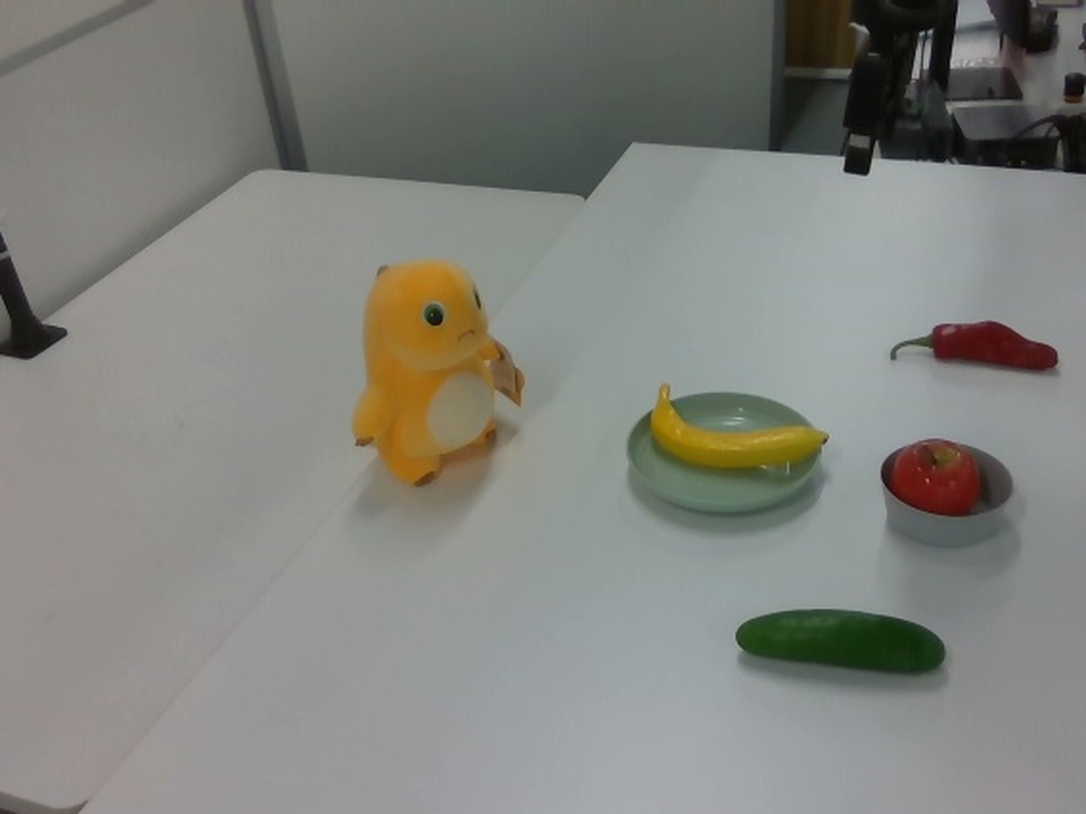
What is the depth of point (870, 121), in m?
0.95
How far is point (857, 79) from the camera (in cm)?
93.8
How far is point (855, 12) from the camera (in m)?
0.95
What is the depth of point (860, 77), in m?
0.94
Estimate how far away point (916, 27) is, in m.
0.94
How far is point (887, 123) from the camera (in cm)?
105.8
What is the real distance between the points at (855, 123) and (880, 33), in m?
0.07
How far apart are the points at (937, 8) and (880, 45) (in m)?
0.05
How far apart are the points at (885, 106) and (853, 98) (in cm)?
4.1
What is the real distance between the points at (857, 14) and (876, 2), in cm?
2.2
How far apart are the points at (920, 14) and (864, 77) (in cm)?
6.6
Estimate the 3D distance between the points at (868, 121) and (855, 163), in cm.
4.7
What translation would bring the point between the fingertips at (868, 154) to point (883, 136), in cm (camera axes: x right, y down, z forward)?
2.2, -2.3, 3.0
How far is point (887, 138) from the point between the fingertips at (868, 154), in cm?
4.4
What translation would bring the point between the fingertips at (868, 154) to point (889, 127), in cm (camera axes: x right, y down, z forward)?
2.5, -3.0, 2.3
